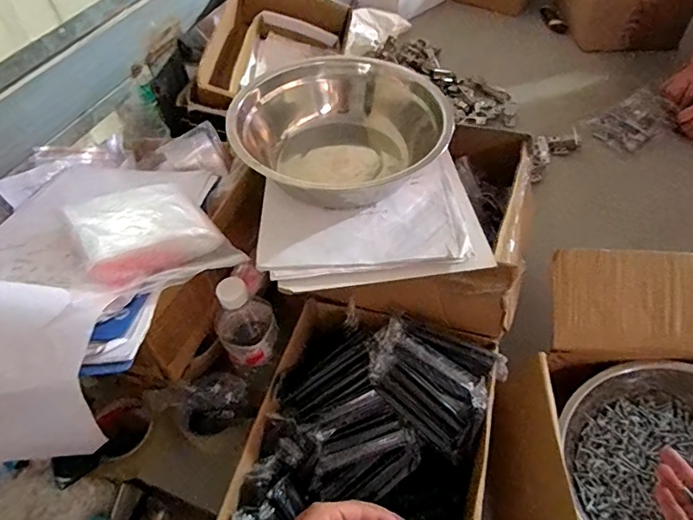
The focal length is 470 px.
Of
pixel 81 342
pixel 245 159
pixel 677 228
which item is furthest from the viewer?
pixel 677 228

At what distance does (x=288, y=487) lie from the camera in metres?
0.520

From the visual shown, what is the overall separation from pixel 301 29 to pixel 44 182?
1.690ft

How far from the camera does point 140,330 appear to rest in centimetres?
43.1

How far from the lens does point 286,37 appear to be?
92.9 centimetres

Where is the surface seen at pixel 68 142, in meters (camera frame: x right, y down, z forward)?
(-0.382, -0.161, 0.665)

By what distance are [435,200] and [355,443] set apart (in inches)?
11.60

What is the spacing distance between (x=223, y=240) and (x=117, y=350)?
0.155m

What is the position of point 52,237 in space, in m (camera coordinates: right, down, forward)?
(-0.321, -0.024, 0.529)

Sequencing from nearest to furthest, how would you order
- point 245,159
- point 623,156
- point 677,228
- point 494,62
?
point 245,159, point 677,228, point 623,156, point 494,62

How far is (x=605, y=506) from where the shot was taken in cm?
51.9

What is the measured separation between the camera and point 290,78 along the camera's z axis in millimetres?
586

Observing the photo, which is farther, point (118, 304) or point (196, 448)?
point (196, 448)

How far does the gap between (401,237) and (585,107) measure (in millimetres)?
774

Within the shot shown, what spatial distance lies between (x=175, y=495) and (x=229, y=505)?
0.174 meters

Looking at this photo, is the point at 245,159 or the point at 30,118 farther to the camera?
the point at 30,118

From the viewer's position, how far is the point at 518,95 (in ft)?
3.427

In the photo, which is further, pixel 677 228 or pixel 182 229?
pixel 677 228

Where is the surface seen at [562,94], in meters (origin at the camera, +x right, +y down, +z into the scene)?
(0.489, -0.374, 1.048)

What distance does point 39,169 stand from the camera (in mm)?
636

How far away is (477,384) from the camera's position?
1.742ft

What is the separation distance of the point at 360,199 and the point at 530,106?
0.693 m

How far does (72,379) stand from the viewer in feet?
1.300
